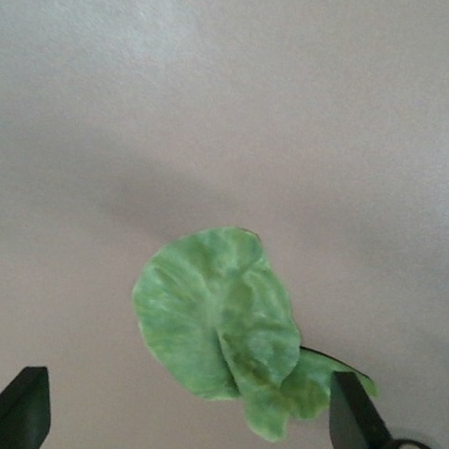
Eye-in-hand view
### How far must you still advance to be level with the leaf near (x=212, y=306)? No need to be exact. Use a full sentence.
The approach-axis offset between the TCP and the leaf near (x=212, y=306) is 0.10m.

